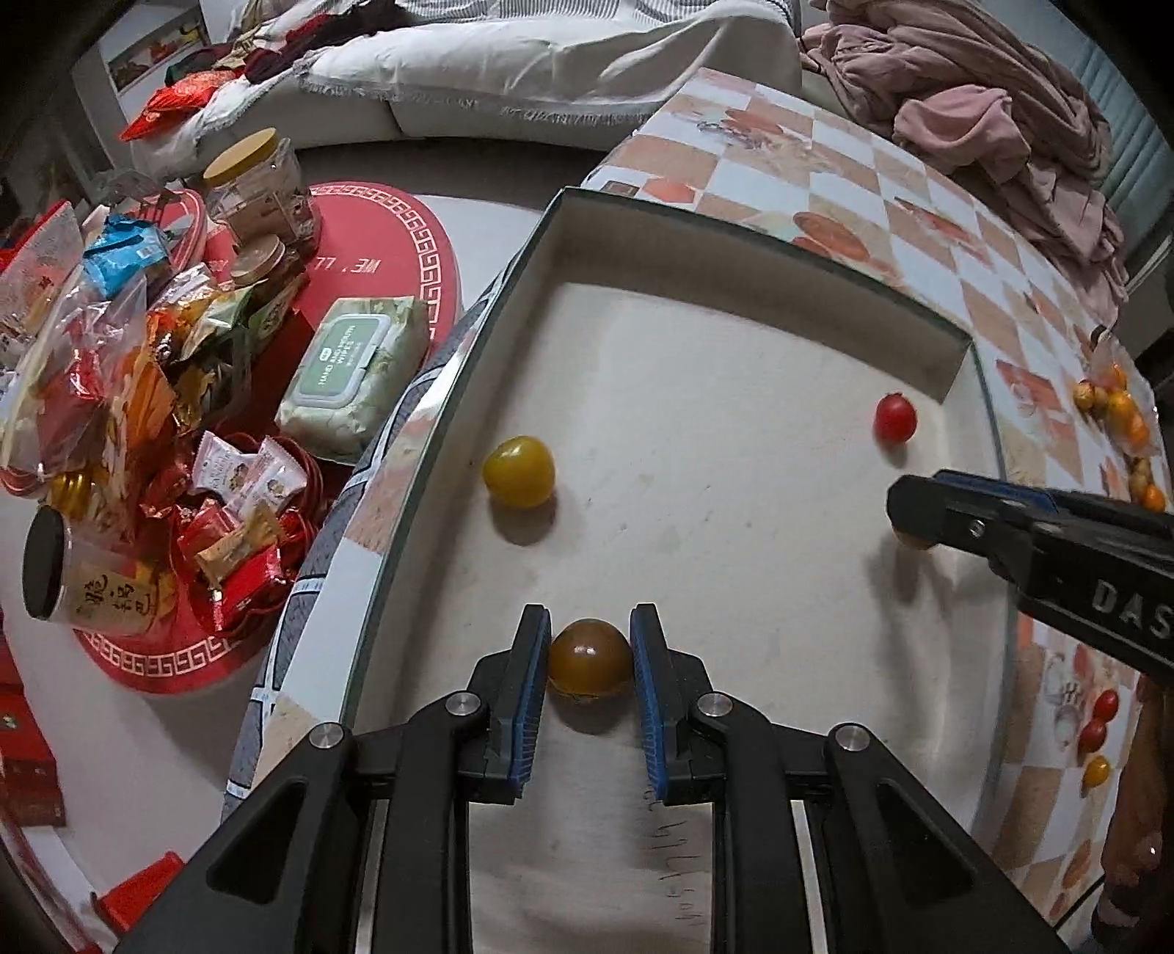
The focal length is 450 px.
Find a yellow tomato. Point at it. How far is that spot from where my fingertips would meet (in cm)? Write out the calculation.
Where the fingertips would meet: at (590, 619), depth ≈ 13.1 cm
Yellow tomato: at (518, 472), depth ≈ 13.0 cm
Ahead = object depth - fingertip depth = 13.0 - 13.1 = -0.1 cm
Right of the fingertips ≈ -2.1 cm
Down from the fingertips ≈ -4.3 cm
Total distance = √(ahead² + right² + down²) = √((-0.1)² + (-2.1)² + (-4.3)²) = 4.8 cm
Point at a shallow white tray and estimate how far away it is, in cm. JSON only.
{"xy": [734, 558], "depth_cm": 14.3}
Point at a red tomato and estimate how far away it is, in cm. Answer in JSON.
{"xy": [896, 419], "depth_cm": 15.2}
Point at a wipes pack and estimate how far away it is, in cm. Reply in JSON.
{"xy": [353, 375], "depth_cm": 31.6}
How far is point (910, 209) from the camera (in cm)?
25.0
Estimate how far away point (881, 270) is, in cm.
21.0
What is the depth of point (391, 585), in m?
0.107
